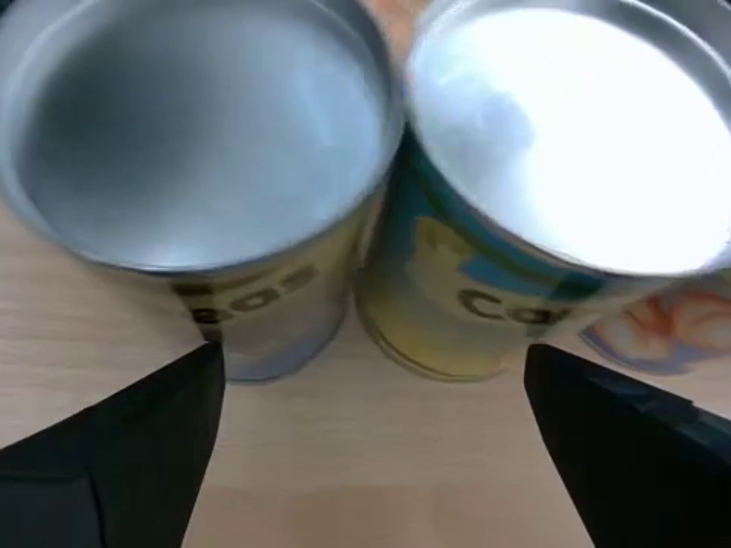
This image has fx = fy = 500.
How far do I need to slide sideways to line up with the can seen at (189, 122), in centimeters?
Left by 3.8 centimeters.
